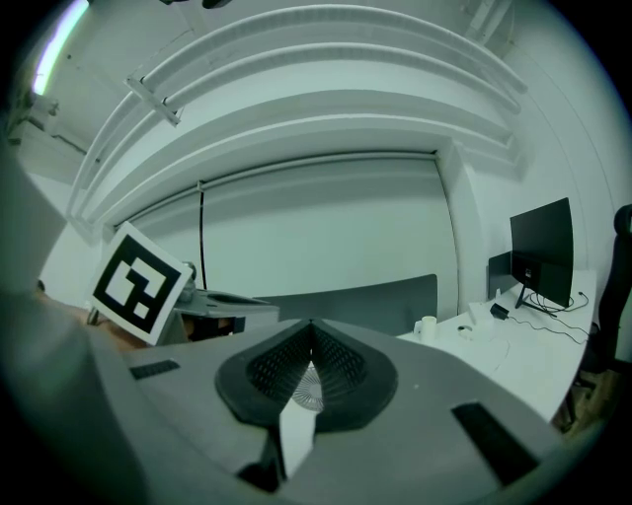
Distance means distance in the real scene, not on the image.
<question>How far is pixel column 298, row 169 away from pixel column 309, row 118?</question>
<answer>Around 31cm</answer>
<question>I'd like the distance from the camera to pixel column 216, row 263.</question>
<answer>Around 87cm</answer>
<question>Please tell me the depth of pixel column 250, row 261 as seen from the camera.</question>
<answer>Around 86cm</answer>
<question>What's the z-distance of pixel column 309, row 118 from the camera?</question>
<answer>Around 70cm</answer>
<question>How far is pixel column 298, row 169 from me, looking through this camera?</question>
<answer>Around 88cm</answer>
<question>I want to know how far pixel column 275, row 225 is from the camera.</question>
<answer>Around 86cm</answer>
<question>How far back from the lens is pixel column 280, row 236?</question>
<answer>Around 86cm</answer>
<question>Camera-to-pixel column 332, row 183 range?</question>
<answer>Around 86cm</answer>
